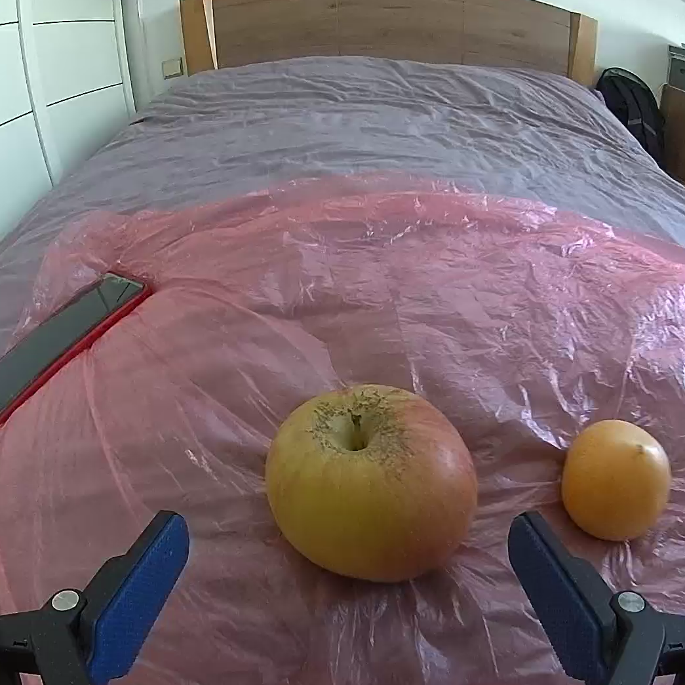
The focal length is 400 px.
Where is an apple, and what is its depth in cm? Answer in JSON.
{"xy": [369, 475], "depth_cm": 11.6}
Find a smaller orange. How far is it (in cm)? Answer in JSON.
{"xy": [617, 469], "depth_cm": 12.8}
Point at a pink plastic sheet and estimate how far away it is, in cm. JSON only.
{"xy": [282, 682], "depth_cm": 10.9}
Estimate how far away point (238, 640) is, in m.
0.118
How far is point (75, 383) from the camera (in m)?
0.198
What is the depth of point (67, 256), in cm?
29.2
